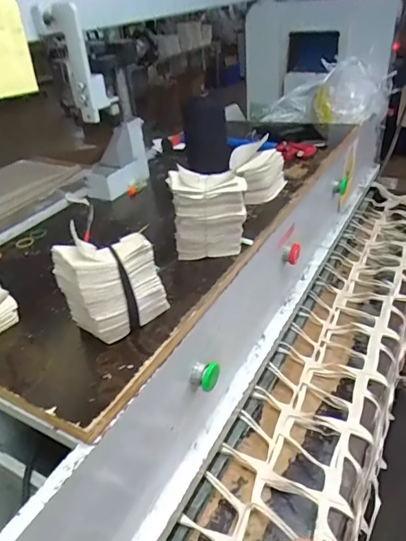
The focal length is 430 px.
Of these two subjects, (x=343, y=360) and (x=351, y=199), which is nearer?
(x=343, y=360)

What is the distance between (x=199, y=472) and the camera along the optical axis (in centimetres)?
59.2

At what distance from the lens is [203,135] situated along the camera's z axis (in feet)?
2.551

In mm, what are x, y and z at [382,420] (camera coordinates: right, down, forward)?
(296, 249, 716)

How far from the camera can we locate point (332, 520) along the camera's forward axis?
0.542 meters

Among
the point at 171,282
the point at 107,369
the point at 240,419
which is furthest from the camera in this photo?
the point at 240,419

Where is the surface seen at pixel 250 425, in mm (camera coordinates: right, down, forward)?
(76, 248, 691)

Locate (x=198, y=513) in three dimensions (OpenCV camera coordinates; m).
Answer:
(-0.006, 0.332, 0.591)

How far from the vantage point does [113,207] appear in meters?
0.861

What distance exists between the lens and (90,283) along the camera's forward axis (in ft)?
1.475

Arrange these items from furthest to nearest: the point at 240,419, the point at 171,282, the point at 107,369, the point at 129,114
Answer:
the point at 129,114 > the point at 240,419 > the point at 171,282 > the point at 107,369

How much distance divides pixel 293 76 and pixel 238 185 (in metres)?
1.068

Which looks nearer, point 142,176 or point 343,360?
point 343,360

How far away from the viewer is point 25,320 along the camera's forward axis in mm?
556

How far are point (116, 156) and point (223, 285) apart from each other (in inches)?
19.17

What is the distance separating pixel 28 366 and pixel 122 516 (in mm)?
272

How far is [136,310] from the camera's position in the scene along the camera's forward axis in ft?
1.597

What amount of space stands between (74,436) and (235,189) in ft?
1.157

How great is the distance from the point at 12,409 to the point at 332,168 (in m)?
0.813

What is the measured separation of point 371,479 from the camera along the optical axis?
658 mm

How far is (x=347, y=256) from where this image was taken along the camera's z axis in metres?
1.081

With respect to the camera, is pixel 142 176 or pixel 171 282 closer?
pixel 171 282

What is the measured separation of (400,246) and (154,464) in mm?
782
